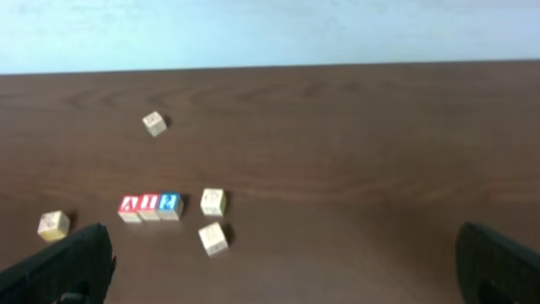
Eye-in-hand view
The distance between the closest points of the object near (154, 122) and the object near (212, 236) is 24.6 centimeters.
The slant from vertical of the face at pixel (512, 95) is 90°.
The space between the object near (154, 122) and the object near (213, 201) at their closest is 19.1 centimeters.
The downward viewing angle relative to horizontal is 51°.
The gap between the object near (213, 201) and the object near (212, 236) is 2.8 centimeters.
